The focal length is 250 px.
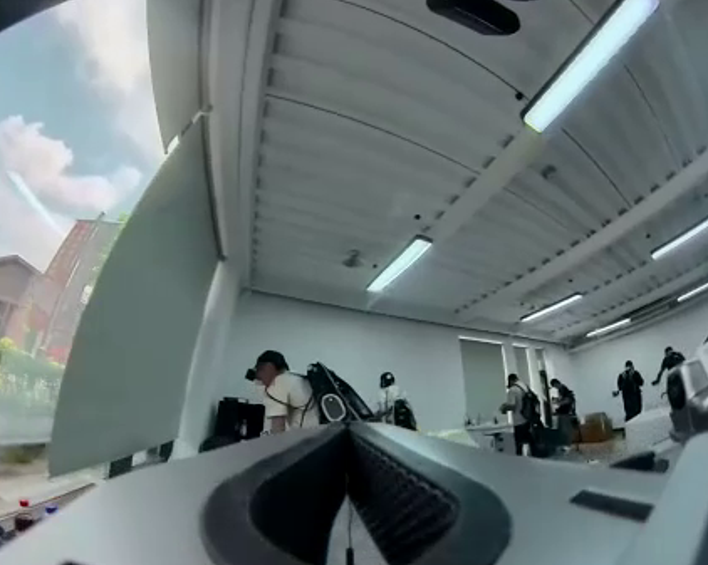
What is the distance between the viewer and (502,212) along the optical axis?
2.382 metres

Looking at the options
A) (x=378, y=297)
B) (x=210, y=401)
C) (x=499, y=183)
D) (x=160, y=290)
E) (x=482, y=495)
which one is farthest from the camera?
(x=378, y=297)

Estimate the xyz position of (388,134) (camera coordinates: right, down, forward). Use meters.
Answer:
(0.266, -1.118, 1.769)

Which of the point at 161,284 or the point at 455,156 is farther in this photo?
the point at 455,156

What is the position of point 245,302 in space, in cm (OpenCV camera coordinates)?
(-162.8, 29.4, 359.1)

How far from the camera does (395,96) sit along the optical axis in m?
1.507

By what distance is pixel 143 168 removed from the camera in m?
0.867

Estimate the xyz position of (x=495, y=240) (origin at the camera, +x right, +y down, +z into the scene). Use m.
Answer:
(1.674, -0.509, 2.781)

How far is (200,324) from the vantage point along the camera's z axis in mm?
2303

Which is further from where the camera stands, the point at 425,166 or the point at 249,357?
the point at 249,357

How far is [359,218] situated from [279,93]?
1410mm

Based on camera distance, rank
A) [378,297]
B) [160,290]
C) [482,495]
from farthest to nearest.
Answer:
[378,297] → [160,290] → [482,495]

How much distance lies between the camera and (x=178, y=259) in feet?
4.902

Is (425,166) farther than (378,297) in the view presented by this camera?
No

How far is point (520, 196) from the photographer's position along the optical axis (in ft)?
7.142

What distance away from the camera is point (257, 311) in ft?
11.812

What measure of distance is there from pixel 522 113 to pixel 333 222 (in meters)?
1.927

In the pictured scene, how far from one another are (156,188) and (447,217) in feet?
7.780

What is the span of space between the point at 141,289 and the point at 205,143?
1.055 m

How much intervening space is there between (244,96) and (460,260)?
2.925 m

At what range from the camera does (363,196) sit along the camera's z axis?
233.4 cm

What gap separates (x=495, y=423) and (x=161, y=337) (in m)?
5.381

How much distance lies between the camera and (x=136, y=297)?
3.311 feet
